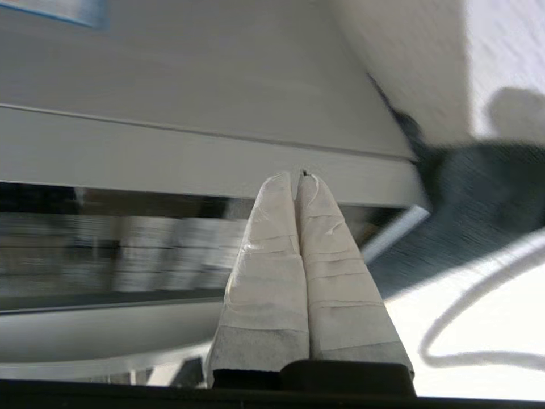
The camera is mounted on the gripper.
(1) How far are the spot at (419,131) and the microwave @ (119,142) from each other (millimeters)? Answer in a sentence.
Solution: A straight line from the spot at (419,131) to the microwave @ (119,142) would be 151mm long.
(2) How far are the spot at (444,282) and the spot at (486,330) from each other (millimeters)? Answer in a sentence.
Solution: A straight line from the spot at (444,282) to the spot at (486,330) would be 29mm long.
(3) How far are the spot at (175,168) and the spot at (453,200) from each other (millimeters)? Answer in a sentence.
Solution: A straight line from the spot at (175,168) to the spot at (453,200) would be 125mm long.
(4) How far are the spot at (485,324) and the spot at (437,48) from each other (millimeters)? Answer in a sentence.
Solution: A straight line from the spot at (485,324) to the spot at (437,48) would be 136mm long.
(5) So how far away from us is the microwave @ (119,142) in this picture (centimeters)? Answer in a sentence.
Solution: The camera sees the microwave @ (119,142) at a depth of 11.9cm.
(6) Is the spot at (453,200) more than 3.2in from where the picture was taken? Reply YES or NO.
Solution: YES
